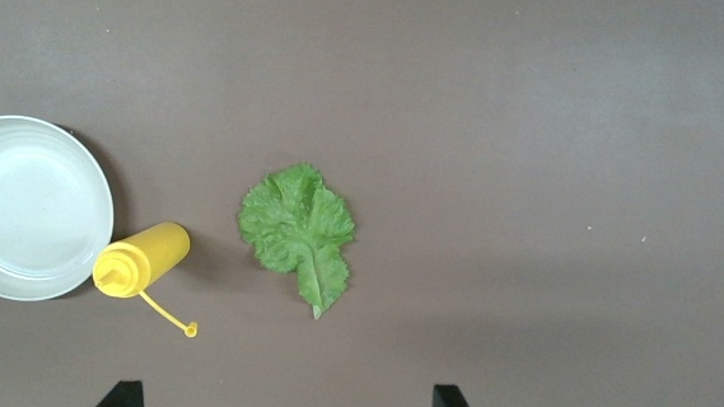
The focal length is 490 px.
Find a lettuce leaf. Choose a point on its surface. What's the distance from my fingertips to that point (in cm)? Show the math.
Where the fingertips would meet: pixel (292, 396), depth: about 16.4 cm
Lettuce leaf: pixel (294, 221), depth: about 53.3 cm
Forward = object depth - fingertip depth = 53.3 - 16.4 = 36.9 cm
Right of the fingertips: about -2.2 cm
Down from the fingertips: about -5.5 cm
Distance = sqrt(forward^2 + right^2 + down^2) = sqrt(36.9^2 + (-2.2)^2 + (-5.5)^2) = 37.4 cm
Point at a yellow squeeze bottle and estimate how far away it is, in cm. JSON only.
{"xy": [134, 262], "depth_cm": 40.2}
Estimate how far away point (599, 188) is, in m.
0.546
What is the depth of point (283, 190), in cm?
53.2
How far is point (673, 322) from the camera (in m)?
0.569
